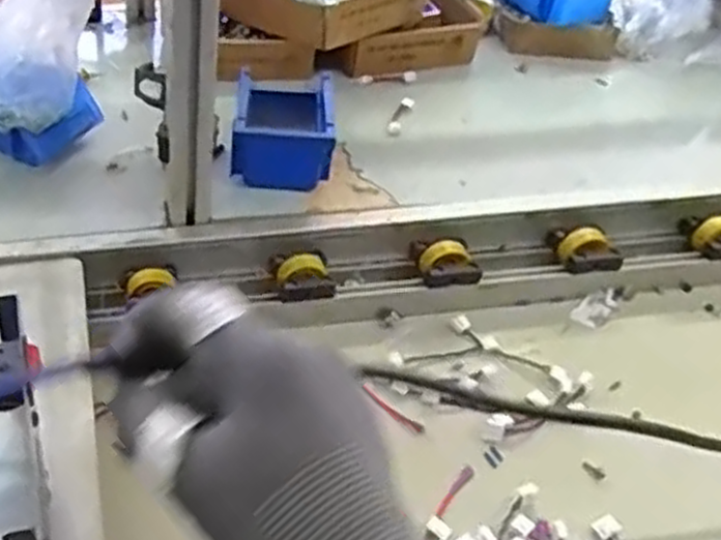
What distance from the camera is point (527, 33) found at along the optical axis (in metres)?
1.135

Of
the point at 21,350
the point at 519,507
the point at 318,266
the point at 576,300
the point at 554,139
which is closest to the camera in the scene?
the point at 21,350

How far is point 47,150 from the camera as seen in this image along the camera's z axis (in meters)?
0.827

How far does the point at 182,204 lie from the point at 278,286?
0.122 meters

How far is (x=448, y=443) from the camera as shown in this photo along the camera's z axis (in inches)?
30.04

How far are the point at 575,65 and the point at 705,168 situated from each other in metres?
0.197

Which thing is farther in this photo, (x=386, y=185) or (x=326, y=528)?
(x=386, y=185)

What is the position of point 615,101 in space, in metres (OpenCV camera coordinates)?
(0.311, -0.217, 1.121)

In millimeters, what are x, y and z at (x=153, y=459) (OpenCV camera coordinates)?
(-72, 66, 279)

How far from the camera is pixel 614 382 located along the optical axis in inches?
33.06

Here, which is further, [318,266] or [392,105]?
[392,105]

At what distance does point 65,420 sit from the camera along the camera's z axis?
0.604 m

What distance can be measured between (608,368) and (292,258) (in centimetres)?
30.8

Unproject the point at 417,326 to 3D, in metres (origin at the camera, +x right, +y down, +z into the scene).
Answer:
(0.050, 0.054, 0.851)

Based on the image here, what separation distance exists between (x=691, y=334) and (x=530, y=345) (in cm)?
17.3

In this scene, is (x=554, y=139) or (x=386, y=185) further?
(x=554, y=139)

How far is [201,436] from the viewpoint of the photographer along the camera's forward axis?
0.280m

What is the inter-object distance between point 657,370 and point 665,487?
0.433 ft

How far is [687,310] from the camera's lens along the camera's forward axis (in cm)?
93.1

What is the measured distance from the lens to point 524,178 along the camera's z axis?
3.061 feet

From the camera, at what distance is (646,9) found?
1163 millimetres

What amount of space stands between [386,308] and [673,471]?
27.0 centimetres

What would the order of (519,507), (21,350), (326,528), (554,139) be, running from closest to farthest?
(326,528) → (21,350) → (519,507) → (554,139)
